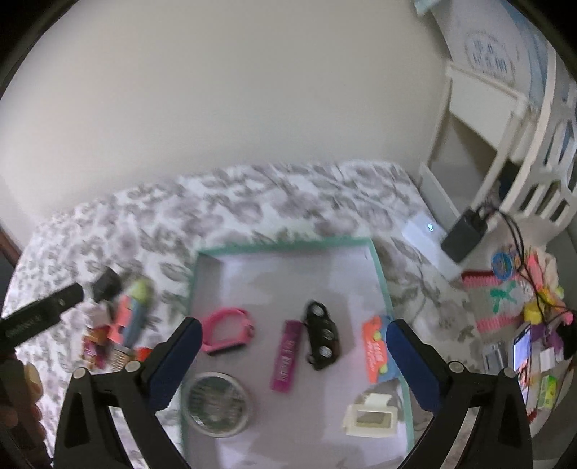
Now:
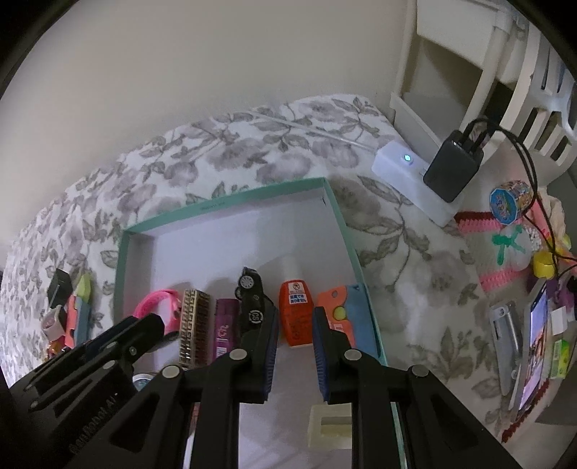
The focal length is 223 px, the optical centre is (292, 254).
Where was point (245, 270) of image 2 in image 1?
[312, 301]
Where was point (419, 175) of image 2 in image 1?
[438, 241]
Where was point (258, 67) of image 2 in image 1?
[316, 128]
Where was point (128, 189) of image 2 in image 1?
[192, 214]
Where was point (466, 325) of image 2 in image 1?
[463, 356]
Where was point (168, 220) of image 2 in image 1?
[241, 252]
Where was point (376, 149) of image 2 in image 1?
[406, 216]
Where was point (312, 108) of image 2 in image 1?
[357, 172]
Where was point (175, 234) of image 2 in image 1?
[244, 264]
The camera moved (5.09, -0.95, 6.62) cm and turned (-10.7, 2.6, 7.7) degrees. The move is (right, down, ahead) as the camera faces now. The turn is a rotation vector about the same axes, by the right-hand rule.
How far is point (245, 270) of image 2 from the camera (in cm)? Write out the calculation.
In image 1: (312, 301)
Lens distortion: small
Without the rotation = (312, 301) rotated by (10.7, -2.6, -7.7) degrees = (305, 256)
Parallax in x = 305 − 245 = 60 px
Pixels from centre = 305 − 292 = 13 px
Depth = (focal length × move right − pixels from centre × move ahead) / parallax = (223 × 5.09 − 13 × 6.62) / 60 = (1135.07 − 86.06) / 60 = 1049.01 / 60 = 17.5 cm
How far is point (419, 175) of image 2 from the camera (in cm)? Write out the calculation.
In image 1: (438, 241)
Lens distortion: too large to triangulate
Depth ≈ 20.8 cm
